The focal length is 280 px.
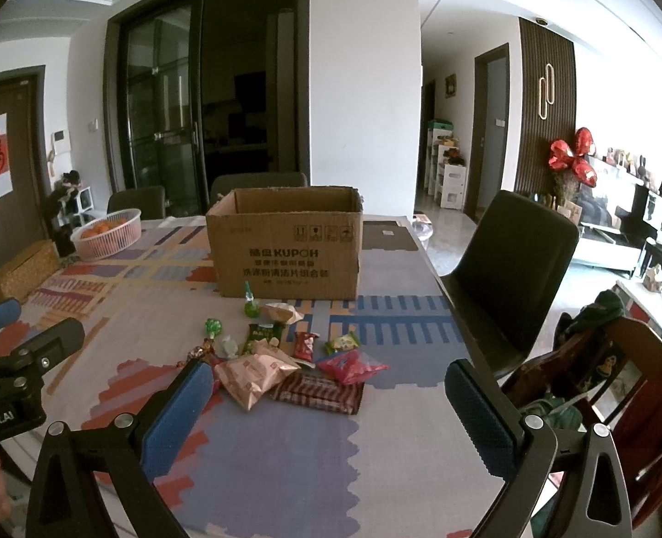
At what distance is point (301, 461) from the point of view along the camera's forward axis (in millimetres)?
212

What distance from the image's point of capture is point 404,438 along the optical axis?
23.0 centimetres

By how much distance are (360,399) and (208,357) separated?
0.618 ft

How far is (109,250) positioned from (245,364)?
62.4cm

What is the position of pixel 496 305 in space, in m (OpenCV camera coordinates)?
(0.456, 0.098, 0.685)

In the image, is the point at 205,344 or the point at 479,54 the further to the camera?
the point at 479,54

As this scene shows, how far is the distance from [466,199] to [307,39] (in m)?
2.72

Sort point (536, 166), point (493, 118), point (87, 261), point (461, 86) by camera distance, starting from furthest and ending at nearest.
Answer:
1. point (461, 86)
2. point (493, 118)
3. point (536, 166)
4. point (87, 261)

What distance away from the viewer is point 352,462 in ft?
0.69

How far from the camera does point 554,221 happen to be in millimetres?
529

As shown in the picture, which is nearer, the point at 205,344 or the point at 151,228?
the point at 205,344

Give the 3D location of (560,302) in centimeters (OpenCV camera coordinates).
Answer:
(144.6, 20.1, 134.5)

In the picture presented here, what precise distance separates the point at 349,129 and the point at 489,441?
187.4 cm

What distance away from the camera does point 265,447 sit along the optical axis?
22.2 centimetres

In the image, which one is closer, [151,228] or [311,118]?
[151,228]

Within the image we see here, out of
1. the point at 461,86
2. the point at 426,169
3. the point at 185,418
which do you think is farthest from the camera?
the point at 426,169

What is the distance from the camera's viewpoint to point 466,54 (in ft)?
7.68

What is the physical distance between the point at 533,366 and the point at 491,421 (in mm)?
387

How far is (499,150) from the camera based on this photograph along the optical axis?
223.7 centimetres

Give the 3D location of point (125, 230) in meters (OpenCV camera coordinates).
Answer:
(-0.565, -0.108, 0.624)

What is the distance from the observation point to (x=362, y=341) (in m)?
0.36

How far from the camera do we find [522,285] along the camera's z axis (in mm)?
602

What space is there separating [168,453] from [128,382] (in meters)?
0.30
